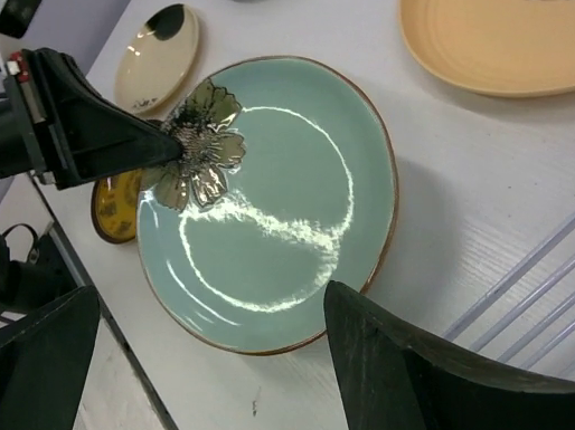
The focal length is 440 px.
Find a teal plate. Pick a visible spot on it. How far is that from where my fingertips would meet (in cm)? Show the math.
Where the fingertips would meet: pixel (211, 291), depth: about 14.9 cm
Teal plate: pixel (275, 206), depth: about 29.4 cm
Ahead = object depth - fingertip depth = 29.4 - 14.9 = 14.5 cm
Right of the fingertips: about 3.8 cm
Down from the fingertips: about -3.8 cm
Straight-line distance = sqrt(ahead^2 + right^2 + down^2) = sqrt(14.5^2 + 3.8^2 + (-3.8)^2) = 15.5 cm
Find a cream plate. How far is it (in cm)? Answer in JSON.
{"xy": [161, 53], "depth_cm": 56.7}
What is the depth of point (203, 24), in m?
0.530
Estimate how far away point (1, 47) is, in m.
0.306
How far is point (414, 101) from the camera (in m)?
0.327
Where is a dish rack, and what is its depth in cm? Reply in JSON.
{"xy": [539, 331], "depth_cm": 24.1}
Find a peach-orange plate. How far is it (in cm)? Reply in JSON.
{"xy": [495, 29], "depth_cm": 30.0}
